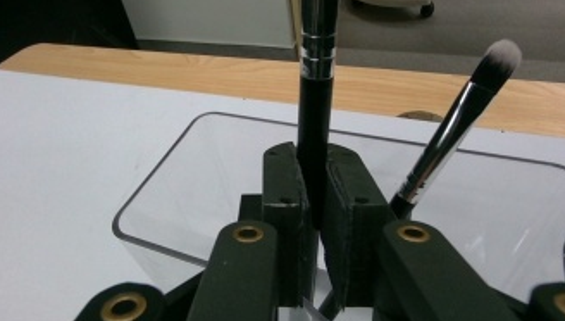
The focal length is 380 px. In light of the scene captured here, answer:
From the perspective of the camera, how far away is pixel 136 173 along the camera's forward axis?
0.279 meters

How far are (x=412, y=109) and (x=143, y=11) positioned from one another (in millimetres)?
1546

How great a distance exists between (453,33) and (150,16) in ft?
4.172

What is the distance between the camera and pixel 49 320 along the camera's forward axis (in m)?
0.204

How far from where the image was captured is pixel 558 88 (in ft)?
1.031

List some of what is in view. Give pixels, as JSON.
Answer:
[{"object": "clear holder", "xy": [169, 178]}, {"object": "black brush", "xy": [316, 56]}]

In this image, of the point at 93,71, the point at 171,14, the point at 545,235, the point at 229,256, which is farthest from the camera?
the point at 171,14

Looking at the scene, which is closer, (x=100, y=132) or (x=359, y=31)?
(x=100, y=132)

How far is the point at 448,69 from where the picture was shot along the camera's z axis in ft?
4.482

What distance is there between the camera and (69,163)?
298 millimetres

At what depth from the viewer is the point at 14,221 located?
0.260 metres

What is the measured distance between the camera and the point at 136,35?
1668mm

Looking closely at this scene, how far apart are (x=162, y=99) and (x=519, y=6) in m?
1.827

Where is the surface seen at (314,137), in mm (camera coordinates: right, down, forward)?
(8, -6, 89)

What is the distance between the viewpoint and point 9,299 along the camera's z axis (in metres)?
0.216

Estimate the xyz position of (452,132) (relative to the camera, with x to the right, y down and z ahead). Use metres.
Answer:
(0.050, -0.008, 0.111)

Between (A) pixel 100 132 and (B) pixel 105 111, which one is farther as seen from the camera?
(B) pixel 105 111

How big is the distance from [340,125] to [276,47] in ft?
4.191
